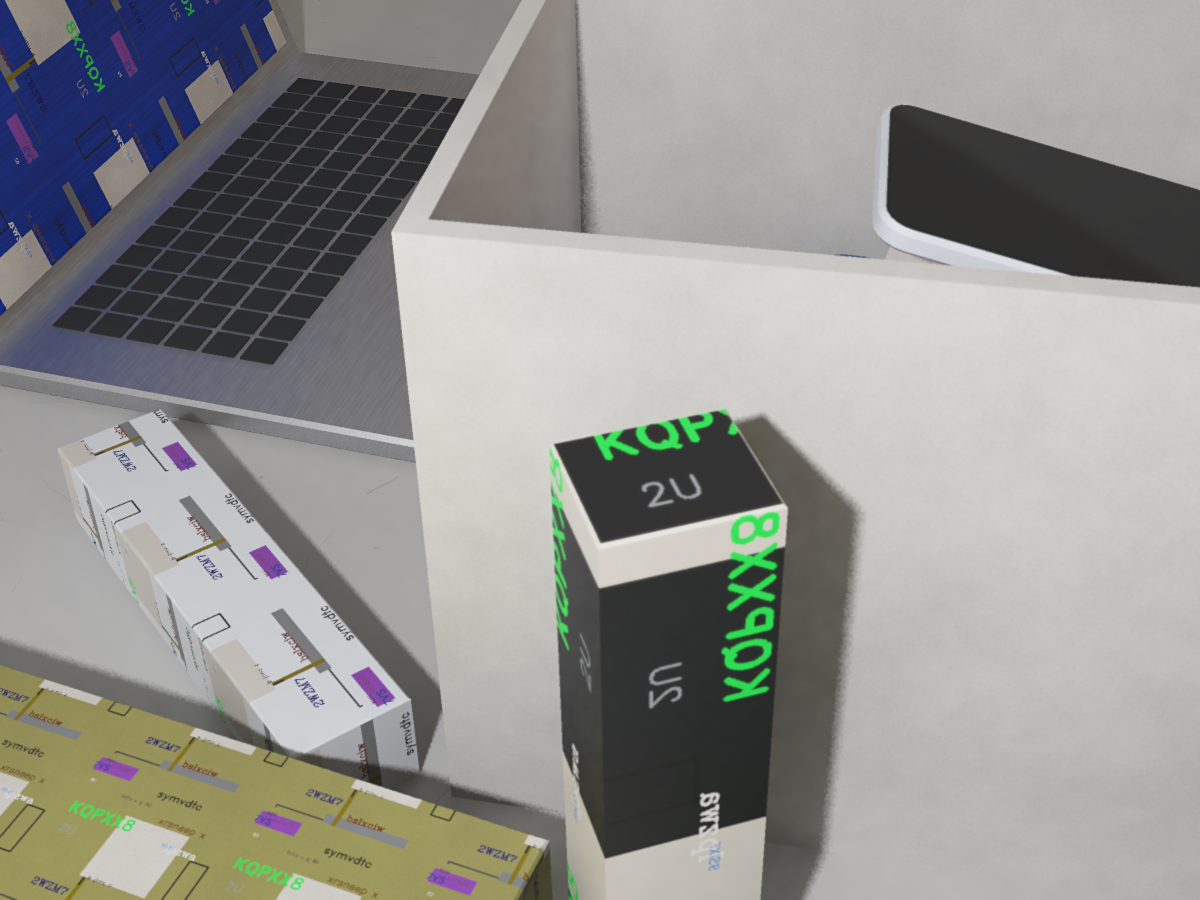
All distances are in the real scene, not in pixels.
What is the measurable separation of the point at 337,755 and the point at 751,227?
247 mm

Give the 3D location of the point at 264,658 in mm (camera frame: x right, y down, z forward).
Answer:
(-113, 70, 567)

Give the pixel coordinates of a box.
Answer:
(237, 605)

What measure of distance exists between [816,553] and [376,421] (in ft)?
0.954

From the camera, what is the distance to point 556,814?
0.561 metres

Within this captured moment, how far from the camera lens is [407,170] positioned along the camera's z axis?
88.1cm

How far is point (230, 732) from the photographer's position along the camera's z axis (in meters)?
0.592

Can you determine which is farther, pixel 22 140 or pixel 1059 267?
pixel 22 140

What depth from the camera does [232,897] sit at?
0.471 meters

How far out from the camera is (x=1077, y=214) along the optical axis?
0.517m

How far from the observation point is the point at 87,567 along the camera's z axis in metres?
0.661

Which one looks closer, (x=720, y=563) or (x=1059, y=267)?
(x=720, y=563)

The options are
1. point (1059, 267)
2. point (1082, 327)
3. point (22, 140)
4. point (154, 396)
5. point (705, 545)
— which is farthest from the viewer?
point (22, 140)

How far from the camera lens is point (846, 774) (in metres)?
0.523

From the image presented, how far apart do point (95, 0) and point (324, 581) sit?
36.2cm

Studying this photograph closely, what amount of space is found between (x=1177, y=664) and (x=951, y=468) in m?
0.092

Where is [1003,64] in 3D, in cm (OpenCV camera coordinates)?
(13.7, -13.1, 57.4)

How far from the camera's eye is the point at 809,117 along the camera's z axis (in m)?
0.600
